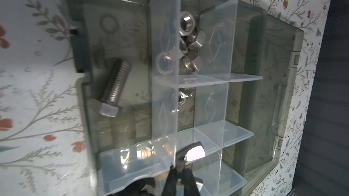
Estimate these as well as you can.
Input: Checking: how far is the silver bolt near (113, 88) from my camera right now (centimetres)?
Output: It's 13.1 centimetres away.
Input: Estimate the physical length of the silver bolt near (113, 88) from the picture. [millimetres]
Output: My estimate is 50 millimetres.
